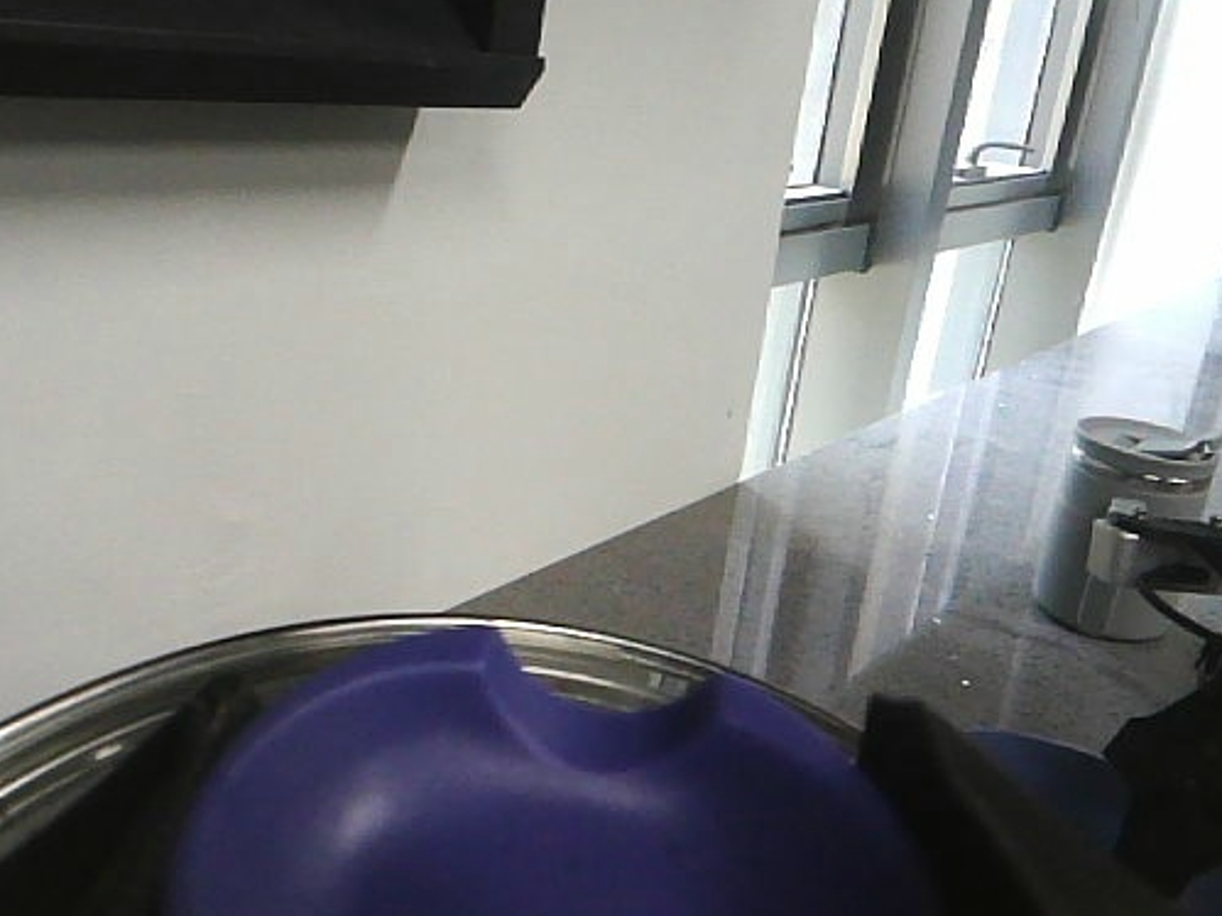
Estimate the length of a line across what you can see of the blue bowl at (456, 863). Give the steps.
Physical size ≈ 5.2 cm
Opposite edges: (179, 847), (912, 847)
Apparent size = 912 − 179 = 733 px
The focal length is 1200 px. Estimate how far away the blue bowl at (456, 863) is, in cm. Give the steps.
Depth = focal length × physical size / apparent size = 1200 × 5.2 / 733 = 8.5 cm
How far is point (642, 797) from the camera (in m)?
0.10
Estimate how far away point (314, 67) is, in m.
0.43
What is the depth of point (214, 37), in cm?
39.9
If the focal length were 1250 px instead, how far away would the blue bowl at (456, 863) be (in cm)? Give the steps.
Depth = focal length × physical size / apparent size = 1250 × 5.2 / 733 = 8.9 cm
